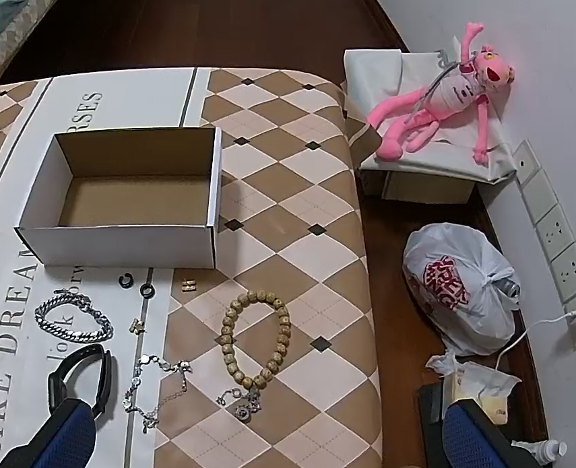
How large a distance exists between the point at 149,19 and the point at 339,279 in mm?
1548

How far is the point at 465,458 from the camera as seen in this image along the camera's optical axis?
0.088 meters

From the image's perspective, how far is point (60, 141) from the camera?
383 millimetres

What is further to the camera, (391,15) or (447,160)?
(391,15)

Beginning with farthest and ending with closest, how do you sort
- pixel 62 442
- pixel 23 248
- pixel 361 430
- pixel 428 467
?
1. pixel 428 467
2. pixel 23 248
3. pixel 361 430
4. pixel 62 442

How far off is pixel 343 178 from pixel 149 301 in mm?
249

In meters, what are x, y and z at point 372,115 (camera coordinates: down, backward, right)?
(-0.270, -0.903, 0.191)

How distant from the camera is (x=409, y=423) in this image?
0.741 m

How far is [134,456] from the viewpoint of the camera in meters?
0.285

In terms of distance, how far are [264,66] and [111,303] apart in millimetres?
1168

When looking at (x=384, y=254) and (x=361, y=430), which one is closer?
(x=361, y=430)

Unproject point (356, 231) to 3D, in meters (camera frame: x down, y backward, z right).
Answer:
(-0.003, -0.429, 0.071)

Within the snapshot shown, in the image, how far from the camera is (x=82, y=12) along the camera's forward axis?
150.8 centimetres

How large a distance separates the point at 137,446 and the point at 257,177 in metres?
0.299

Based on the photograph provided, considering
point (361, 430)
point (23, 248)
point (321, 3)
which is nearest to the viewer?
point (361, 430)

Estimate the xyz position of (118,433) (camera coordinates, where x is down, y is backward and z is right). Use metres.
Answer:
(0.161, -0.293, -0.140)

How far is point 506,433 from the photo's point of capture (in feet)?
2.305

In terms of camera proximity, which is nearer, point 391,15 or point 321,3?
point 391,15

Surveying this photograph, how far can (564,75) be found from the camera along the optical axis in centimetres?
63.8

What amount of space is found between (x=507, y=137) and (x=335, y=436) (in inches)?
32.23

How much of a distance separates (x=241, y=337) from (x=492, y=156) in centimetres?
78.0

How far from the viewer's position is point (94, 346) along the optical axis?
0.326 m

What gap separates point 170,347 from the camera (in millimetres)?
341
